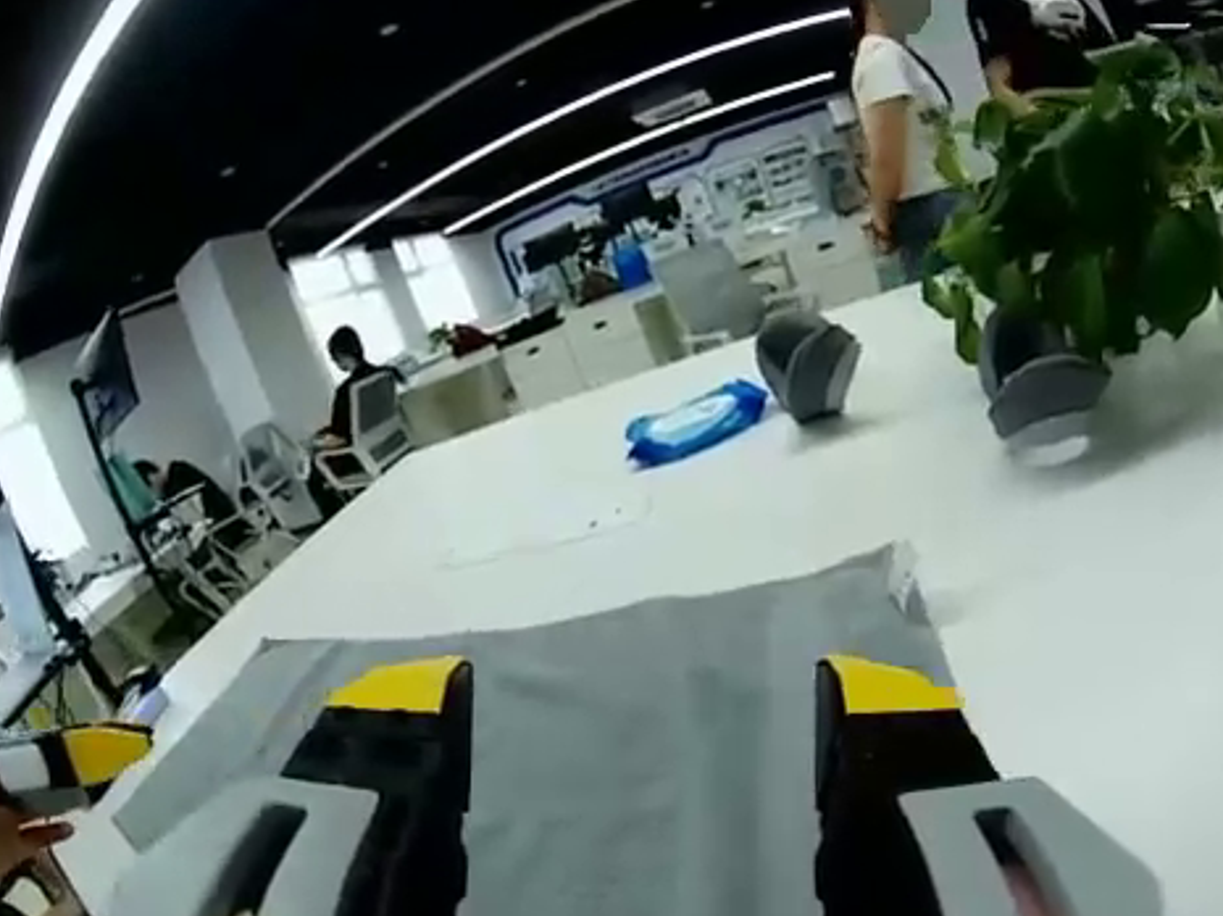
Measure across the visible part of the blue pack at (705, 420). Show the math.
Physical span ≈ 17.8 cm
Opposite edges: (630, 450), (767, 396)
Span in pixels = √((767 - 630)² + (450 - 396)²) = 147 px
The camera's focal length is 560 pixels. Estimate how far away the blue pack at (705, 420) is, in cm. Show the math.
Distance = focal length × physical span / span in pixels = 560 × 17.8 / 147 = 67.8 cm
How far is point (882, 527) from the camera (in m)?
0.376
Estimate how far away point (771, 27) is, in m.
3.928
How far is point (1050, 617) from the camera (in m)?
0.226
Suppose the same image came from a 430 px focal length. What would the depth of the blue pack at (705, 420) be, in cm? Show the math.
Distance = focal length × physical span / span in pixels = 430 × 17.8 / 147 = 52.1 cm
